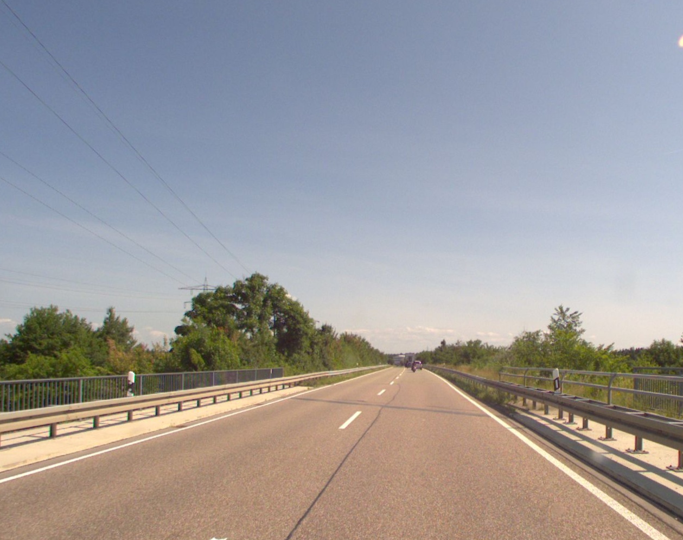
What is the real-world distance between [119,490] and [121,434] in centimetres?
516

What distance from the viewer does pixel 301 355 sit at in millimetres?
48688

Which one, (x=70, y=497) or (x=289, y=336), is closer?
(x=70, y=497)

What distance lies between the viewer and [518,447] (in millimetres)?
8468

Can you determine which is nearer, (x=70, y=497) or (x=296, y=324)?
(x=70, y=497)

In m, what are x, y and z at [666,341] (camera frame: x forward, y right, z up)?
(62.09, 41.81, -8.57)

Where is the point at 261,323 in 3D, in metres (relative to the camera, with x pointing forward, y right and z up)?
(39.50, -5.60, -3.99)

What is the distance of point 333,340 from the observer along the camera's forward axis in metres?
63.0

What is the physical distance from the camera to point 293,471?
282 inches

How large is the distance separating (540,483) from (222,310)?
113 feet

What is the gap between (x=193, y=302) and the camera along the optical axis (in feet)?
147

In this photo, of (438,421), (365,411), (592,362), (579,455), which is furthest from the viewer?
(592,362)

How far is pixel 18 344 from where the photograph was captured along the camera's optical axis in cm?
6868

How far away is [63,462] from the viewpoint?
8.61m

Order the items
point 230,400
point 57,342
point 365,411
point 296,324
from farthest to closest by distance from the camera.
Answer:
1. point 57,342
2. point 296,324
3. point 230,400
4. point 365,411

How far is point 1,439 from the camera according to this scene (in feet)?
30.8

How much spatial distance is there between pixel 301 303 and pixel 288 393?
20.8 m

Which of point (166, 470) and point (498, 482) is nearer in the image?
point (498, 482)

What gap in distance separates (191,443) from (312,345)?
45.0 metres

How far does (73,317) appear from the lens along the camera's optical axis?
72.6 m

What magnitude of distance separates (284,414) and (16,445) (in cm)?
728

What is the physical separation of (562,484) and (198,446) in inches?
261

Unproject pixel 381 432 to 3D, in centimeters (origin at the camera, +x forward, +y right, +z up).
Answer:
(1090, 86, -342)
